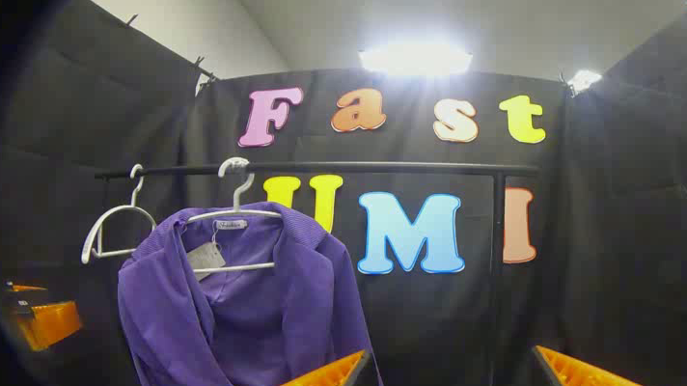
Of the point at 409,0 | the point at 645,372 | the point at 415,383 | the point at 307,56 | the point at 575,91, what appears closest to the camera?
the point at 645,372

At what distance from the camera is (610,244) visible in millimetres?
678

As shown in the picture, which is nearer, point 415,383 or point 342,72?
point 415,383

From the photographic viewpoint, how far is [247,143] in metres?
1.309

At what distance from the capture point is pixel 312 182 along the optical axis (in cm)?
117.9

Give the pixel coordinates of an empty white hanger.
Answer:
(117, 226)

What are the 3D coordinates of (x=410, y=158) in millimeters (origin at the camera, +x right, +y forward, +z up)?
(247, 1130, 147)

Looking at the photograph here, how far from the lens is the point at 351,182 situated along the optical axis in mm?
1143

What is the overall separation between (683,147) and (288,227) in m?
0.923

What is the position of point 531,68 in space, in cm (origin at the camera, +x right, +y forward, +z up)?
(164.3, 230.2, 141.2)

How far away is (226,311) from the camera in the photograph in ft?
1.483

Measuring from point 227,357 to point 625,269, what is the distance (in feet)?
3.433

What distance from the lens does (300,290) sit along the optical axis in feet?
1.589

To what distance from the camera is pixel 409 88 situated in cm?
125.0

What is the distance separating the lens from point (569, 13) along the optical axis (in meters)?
1.452

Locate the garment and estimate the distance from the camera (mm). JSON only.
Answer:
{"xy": [247, 313], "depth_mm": 474}

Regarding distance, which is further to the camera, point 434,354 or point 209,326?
point 434,354

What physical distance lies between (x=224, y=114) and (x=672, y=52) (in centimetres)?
172.2

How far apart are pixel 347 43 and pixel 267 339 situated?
266.4 centimetres
